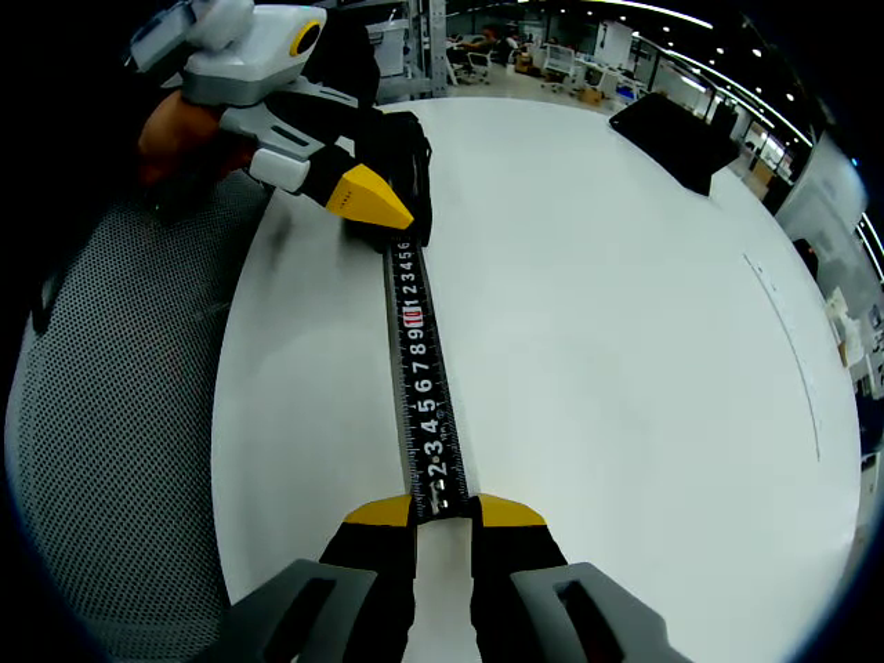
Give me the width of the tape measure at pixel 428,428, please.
The real-world width of the tape measure at pixel 428,428 is close to 23 mm.
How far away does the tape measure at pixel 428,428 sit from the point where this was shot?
The distance between the lens and the tape measure at pixel 428,428 is 119 mm.
